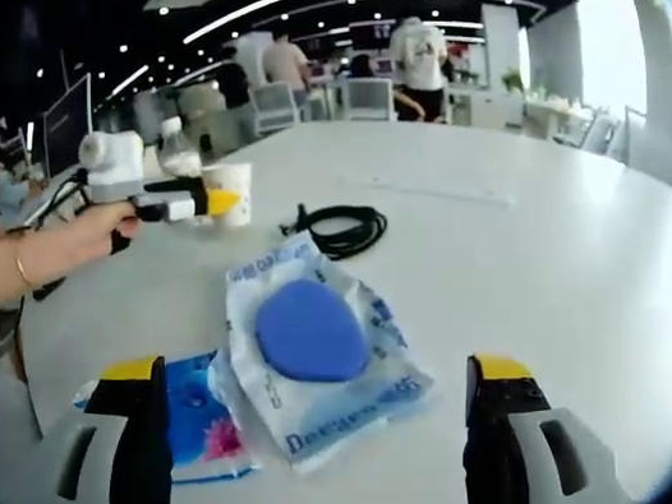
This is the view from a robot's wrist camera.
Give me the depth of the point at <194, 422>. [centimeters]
About 14.0 cm.
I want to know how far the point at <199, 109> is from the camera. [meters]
About 3.903 m.
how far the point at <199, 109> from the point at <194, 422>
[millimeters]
About 5155 mm.
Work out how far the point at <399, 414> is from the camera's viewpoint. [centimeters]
About 15.1 cm.
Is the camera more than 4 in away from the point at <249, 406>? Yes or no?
Yes.
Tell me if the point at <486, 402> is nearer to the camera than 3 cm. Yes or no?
No.
